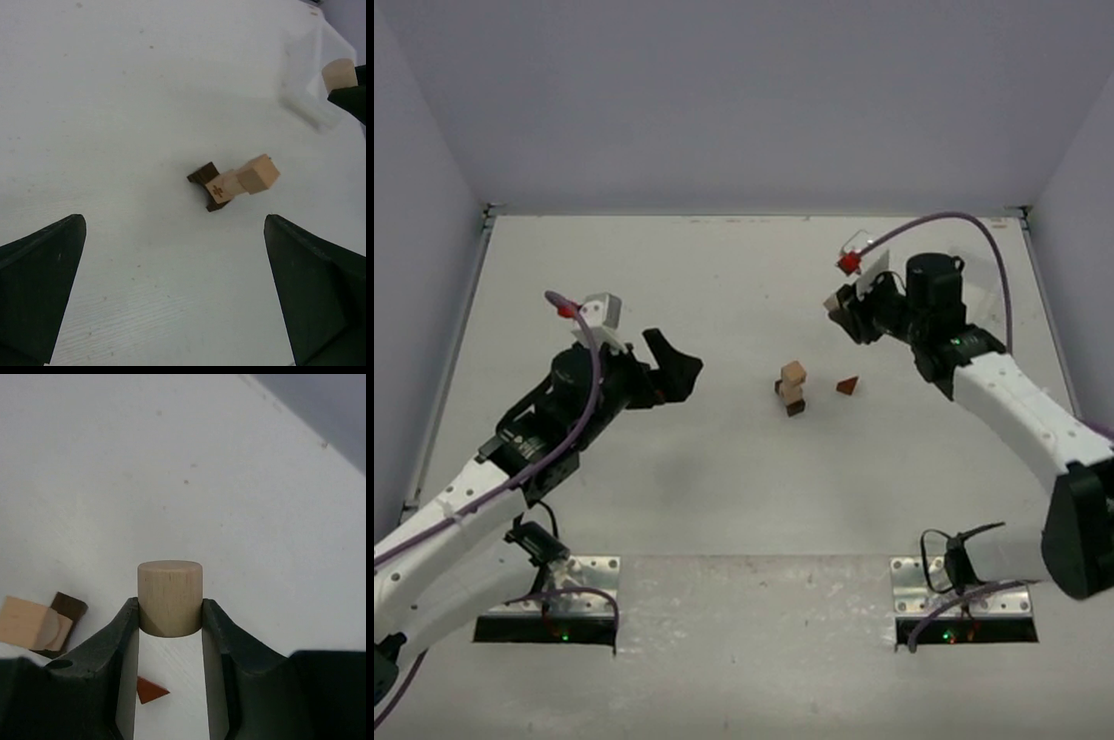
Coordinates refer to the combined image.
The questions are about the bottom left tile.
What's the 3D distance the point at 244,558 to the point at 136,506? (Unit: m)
~0.131m
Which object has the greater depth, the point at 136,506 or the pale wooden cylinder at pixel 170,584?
the point at 136,506
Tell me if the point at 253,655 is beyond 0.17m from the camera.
no
